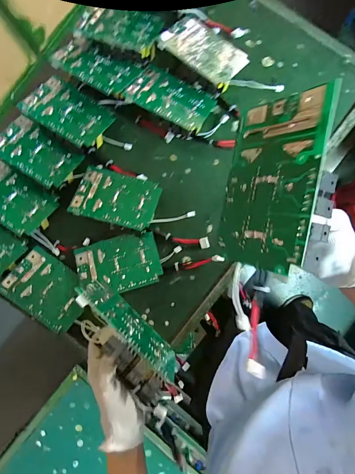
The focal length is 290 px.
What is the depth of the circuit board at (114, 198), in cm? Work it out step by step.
Opposite edges: (77, 188), (155, 209)
Actual size ≈ 16.6 cm
Size in pixels = √((155 - 77)² + (209 - 188)²) = 81 px
Distance = focal length × actual size / size in pixels = 290 × 16.6 / 81 = 59.4 cm
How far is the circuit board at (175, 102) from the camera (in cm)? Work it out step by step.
Opposite edges: (133, 80), (208, 116)
Actual size ≈ 17.1 cm
Size in pixels = √((208 - 133)² + (116 - 80)²) = 83 px
Distance = focal length × actual size / size in pixels = 290 × 17.1 / 83 = 59.7 cm
